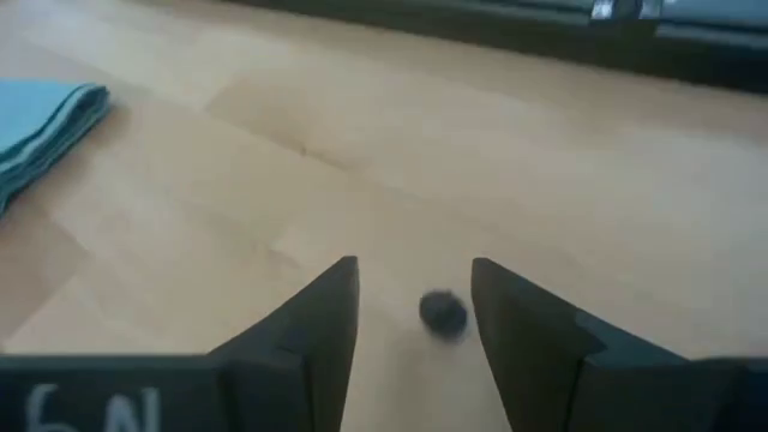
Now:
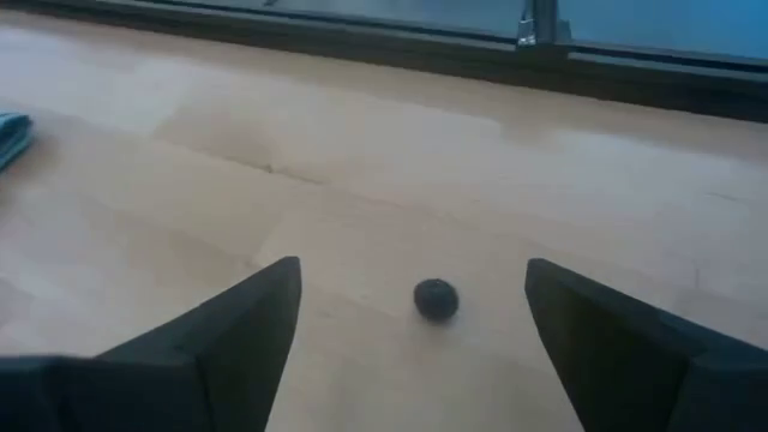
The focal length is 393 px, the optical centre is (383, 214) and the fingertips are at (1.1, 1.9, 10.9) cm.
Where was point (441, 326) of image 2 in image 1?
[448, 342]
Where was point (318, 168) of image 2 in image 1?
[351, 154]
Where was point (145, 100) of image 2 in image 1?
[205, 72]
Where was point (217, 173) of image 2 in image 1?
[256, 152]
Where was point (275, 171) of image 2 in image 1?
[309, 154]
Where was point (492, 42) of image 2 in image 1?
[563, 14]
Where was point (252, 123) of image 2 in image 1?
[296, 100]
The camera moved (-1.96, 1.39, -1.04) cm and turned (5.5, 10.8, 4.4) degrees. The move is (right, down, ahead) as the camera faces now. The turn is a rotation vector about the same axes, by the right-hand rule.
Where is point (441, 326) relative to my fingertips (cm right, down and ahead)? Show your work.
Same point in image 1: (448, 342)
Lens distortion: small
Corrected for the turn = (448, 342) rotated by (-5.5, -10.8, -4.4) degrees = (386, 380)
Shift in x = 386 - 441 = -55 px
Pixels from centre = 386 - 383 = 3 px
Depth = (focal length * move right - pixels from centre * move ahead) / shift = (393 * (-1.96) - 3 * (-1.04)) / (-55) = (-770.28 - (-3.12)) / (-55) = -767.16 / (-55) = 13.9 cm
Right of the camera = (x - centre x) * depth / focal length = (441 - 383) * 13.9 / 393 = 2.1 cm
Down from the camera = (y - centre y) * depth / focal length = (326 - 214) * 13.9 / 393 = 4.0 cm
Offset = (right, down, depth) - fingertips = (2.1, 4.0, 13.9) - (1.1, 1.9, 10.9) = (1.0, 2.1, 3.0) cm
Between the fingers? no
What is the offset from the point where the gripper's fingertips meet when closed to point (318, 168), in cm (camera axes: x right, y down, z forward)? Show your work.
Same point in image 1: (351, 154)
Lens distortion: small
Corrected for the turn = (351, 154) rotated by (-5.5, -10.8, -4.4) degrees = (272, 196)
Shift in x = 272 - 318 = -46 px
Pixels from centre = 272 - 383 = -111 px
Depth = (focal length * move right - pixels from centre * move ahead) / shift = (393 * (-1.96) - (-111) * (-1.04)) / (-46) = (-770.28 - 115.44) / (-46) = -885.72 / (-46) = 19.3 cm
Right of the camera = (x - centre x) * depth / focal length = (318 - 383) * 19.3 / 393 = -3.2 cm
Down from the camera = (y - centre y) * depth / focal length = (168 - 214) * 19.3 / 393 = -2.3 cm
Offset = (right, down, depth) - fingertips = (-3.2, -2.3, 19.3) - (1.1, 1.9, 10.9) = (-4.3, -4.2, 8.4) cm
Between the fingers? no
